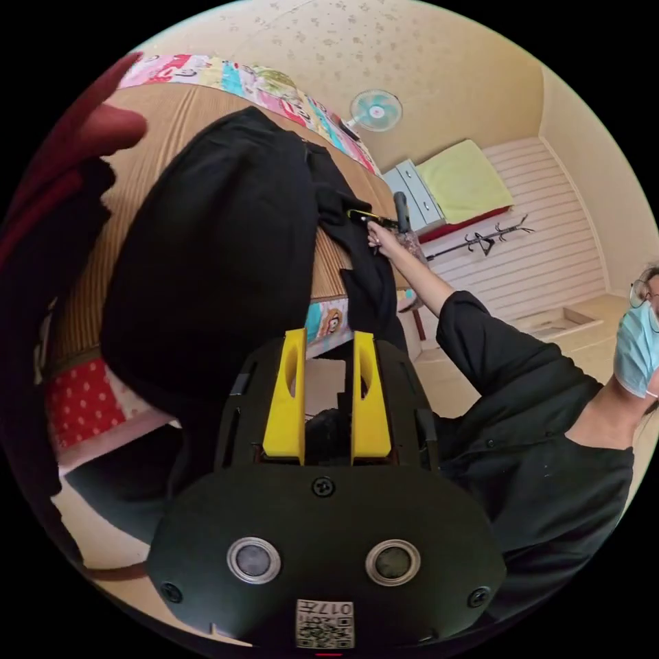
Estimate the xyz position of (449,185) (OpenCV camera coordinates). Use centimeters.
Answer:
(155.5, -200.5, 179.7)

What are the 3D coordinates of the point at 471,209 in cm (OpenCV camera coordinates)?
(179.0, -164.7, 178.0)

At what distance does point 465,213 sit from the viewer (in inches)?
72.84

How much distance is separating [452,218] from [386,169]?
3.747ft

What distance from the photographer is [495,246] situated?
195.3 cm

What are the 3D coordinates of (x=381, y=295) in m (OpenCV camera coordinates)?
(0.147, -0.124, 0.560)

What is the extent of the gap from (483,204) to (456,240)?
684 millimetres

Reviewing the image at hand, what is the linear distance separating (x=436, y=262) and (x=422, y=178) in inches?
49.66

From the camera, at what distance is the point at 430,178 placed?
190.6 cm

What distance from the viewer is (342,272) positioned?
514 millimetres

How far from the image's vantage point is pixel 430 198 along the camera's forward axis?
1942mm

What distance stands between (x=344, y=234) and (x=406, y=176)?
2568 millimetres

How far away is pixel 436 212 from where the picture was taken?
1.97 meters

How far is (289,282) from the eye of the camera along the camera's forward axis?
1.129 feet

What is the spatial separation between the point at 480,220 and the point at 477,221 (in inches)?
1.84

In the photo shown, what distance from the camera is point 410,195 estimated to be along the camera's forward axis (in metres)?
2.06

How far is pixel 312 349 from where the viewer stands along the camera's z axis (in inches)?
19.71
